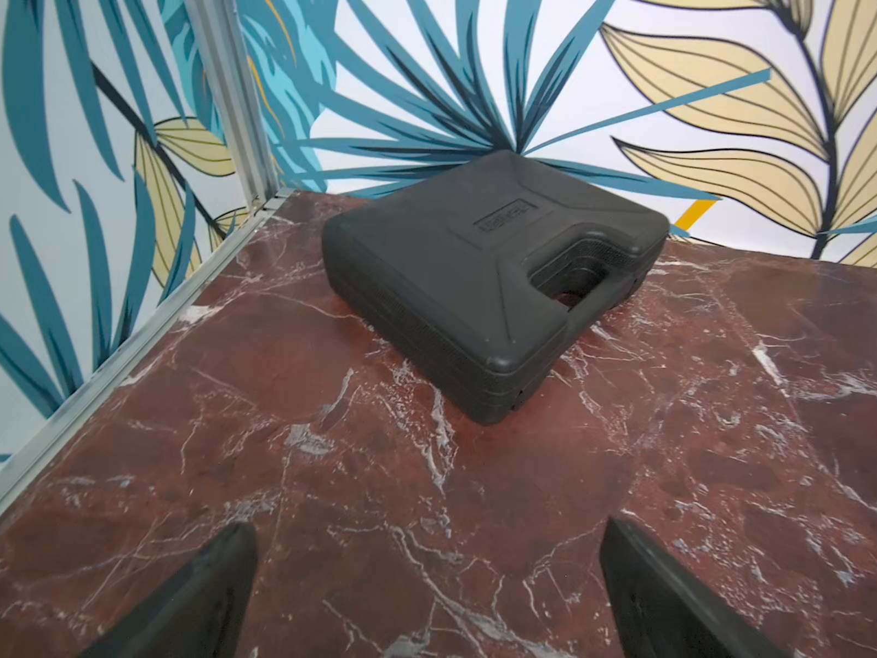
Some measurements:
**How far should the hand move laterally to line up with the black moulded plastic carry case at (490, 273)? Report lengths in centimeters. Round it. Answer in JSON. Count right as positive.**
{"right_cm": 4}

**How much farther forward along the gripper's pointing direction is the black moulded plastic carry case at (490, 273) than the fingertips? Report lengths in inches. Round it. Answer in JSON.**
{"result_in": 7}

